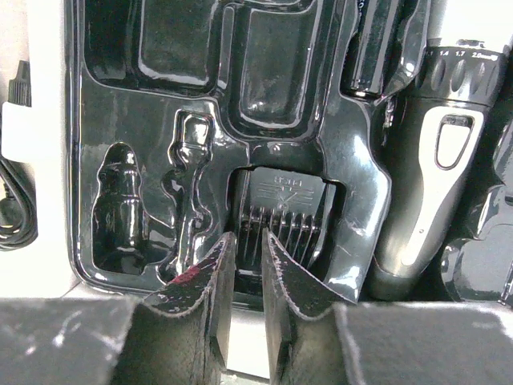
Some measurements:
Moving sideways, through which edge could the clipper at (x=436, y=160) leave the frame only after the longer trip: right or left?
Left

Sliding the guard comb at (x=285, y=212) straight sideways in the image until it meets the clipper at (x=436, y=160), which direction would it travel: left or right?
Right

